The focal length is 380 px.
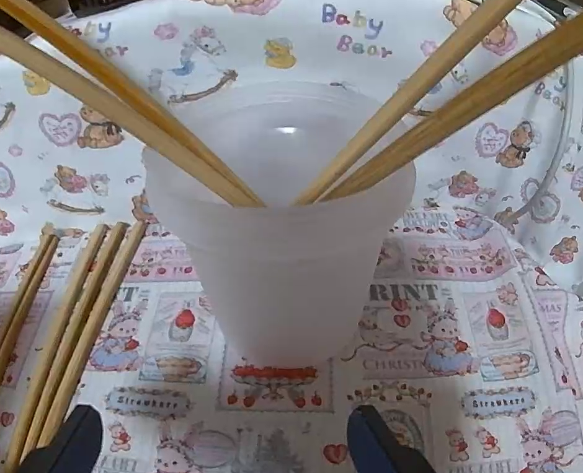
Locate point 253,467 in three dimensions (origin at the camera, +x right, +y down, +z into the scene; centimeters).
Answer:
(-1.3, 9.6, 13.8)

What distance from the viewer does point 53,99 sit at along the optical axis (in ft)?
0.576

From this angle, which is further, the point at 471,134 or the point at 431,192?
the point at 431,192

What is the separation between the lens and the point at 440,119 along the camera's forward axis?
0.283 feet

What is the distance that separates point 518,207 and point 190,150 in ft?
0.793

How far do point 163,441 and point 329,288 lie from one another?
0.103 meters

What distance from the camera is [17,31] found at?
174 mm

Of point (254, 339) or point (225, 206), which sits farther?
point (254, 339)

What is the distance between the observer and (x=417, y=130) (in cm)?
9.5

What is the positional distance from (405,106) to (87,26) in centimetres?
15.5

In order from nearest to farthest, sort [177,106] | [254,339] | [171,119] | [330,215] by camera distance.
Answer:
1. [330,215]
2. [171,119]
3. [254,339]
4. [177,106]

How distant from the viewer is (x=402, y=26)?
16.7 centimetres

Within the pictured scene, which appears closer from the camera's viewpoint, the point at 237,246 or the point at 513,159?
the point at 237,246

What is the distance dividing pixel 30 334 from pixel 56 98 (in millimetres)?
145

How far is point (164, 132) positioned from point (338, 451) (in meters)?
0.145

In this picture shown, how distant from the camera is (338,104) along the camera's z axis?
0.151m

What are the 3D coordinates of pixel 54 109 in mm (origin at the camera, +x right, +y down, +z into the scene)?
(-130, -81, 180)

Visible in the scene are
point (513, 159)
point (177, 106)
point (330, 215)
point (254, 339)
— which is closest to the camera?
point (330, 215)

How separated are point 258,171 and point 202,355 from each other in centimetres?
9.5

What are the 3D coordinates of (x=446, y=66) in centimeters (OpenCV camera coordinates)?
(5.3, -5.8, 11.0)

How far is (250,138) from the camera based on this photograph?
0.499 feet

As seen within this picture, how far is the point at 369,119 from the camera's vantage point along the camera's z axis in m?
0.141

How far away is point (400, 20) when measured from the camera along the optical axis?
0.165 meters
